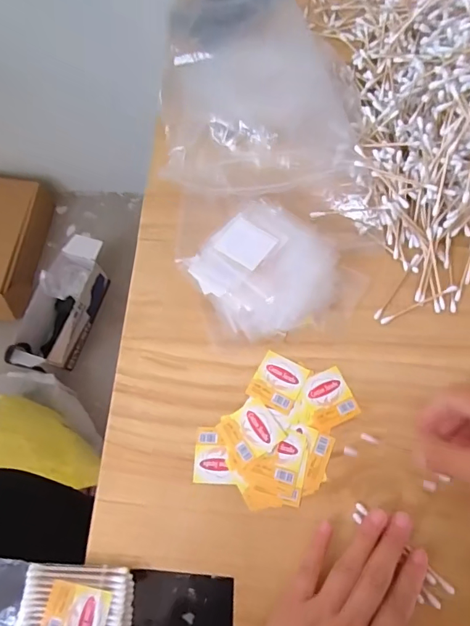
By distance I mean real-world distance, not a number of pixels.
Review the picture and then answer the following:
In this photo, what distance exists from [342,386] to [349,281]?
0.306 feet

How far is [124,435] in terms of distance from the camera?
0.37m

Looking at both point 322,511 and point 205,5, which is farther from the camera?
point 205,5

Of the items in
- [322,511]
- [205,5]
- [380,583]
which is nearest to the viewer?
[380,583]

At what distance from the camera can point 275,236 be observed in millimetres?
395

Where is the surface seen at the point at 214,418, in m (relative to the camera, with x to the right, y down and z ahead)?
(-0.017, 0.087, 0.371)

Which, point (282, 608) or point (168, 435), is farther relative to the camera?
point (168, 435)

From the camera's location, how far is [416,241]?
406 millimetres

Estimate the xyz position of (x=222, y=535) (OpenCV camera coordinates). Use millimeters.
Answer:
(-9, 167, 339)

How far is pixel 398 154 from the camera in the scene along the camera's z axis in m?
0.40

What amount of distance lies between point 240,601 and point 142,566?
0.08m

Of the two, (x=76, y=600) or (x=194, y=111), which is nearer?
(x=76, y=600)

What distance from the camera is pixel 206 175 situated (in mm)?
427

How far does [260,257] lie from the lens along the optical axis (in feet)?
1.27

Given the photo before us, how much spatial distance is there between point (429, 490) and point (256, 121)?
13.99 inches

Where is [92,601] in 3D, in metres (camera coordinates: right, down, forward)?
(-0.101, 0.204, 0.318)

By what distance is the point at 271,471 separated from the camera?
0.35 meters

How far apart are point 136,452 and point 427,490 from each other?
227 mm

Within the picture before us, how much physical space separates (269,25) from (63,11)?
1.07 meters

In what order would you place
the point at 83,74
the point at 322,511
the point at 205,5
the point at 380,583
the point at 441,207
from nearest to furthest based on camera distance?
the point at 380,583, the point at 322,511, the point at 441,207, the point at 205,5, the point at 83,74

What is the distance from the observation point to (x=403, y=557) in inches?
12.77

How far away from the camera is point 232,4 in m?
0.46

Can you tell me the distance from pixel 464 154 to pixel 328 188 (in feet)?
0.37
